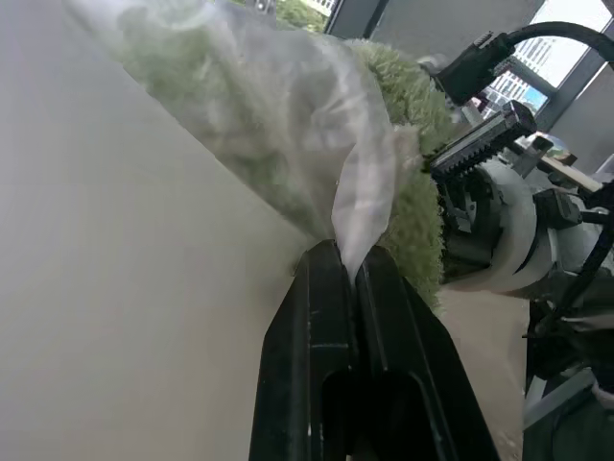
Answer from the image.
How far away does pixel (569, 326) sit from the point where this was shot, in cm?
About 21.8 centimetres
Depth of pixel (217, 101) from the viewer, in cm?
About 9.4 centimetres
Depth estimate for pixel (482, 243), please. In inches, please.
About 6.8 inches
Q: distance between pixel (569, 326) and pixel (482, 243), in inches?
About 4.0 inches
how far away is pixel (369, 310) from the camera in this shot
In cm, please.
About 6.6 centimetres
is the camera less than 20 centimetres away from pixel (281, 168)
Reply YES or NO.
YES
